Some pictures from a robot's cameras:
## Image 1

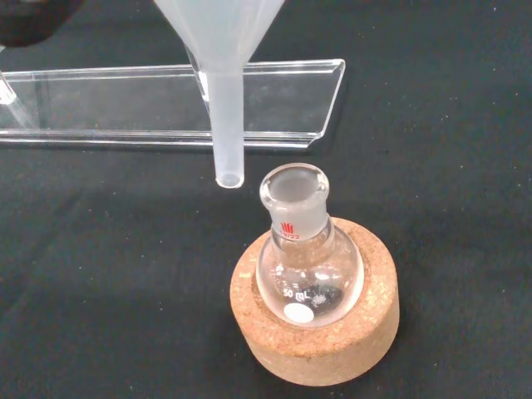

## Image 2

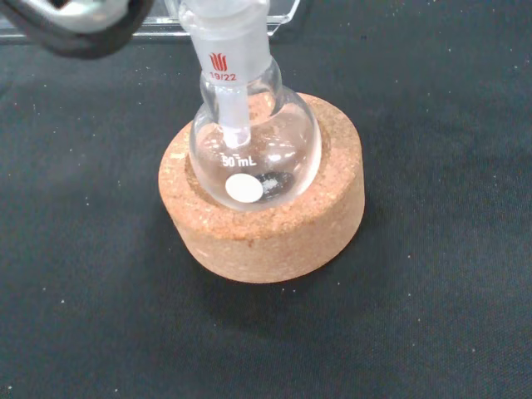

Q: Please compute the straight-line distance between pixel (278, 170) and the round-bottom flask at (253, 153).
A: about 0.01 meters
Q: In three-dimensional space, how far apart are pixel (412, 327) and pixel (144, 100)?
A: about 0.19 meters
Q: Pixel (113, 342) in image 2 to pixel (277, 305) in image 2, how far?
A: about 0.06 meters
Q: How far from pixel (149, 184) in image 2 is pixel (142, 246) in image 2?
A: about 0.04 meters
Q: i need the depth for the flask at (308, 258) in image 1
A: about 0.21 meters
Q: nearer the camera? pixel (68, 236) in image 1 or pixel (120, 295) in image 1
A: pixel (120, 295) in image 1
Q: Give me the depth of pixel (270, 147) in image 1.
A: about 0.36 meters
